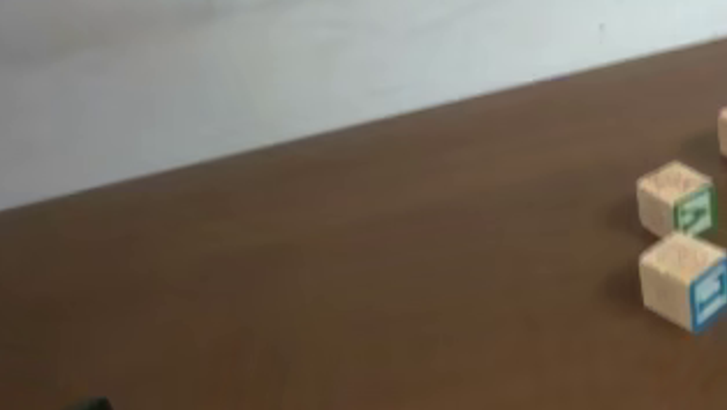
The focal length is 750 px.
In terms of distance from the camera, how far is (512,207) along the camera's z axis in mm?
476

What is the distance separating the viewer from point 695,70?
55.5cm

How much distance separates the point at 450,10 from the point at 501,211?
0.20 m

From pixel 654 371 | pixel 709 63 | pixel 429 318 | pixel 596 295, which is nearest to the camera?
pixel 654 371

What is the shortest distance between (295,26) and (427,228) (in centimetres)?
22.0

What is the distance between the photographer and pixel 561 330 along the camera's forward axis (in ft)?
1.22

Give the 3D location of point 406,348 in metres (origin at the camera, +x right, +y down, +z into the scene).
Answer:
(0.024, 0.074, 0.397)

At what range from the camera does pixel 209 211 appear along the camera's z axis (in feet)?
1.95

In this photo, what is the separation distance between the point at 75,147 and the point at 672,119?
0.48 m

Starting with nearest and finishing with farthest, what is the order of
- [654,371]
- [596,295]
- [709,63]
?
[654,371] < [596,295] < [709,63]

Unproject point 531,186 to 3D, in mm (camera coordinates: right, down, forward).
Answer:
(111, -12, 488)

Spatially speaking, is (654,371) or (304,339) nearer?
(654,371)

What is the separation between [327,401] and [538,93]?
0.33m

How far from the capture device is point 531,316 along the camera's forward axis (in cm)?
38.6

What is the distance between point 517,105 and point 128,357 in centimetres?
33.1

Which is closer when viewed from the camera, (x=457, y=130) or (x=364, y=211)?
(x=364, y=211)

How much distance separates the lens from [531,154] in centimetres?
52.3

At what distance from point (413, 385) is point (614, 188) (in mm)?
185

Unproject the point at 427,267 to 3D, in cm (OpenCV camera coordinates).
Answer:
(3.9, 3.7, 44.9)

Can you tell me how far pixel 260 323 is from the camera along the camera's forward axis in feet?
1.49

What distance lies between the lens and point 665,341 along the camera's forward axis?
34.1cm

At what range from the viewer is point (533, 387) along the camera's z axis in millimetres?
346
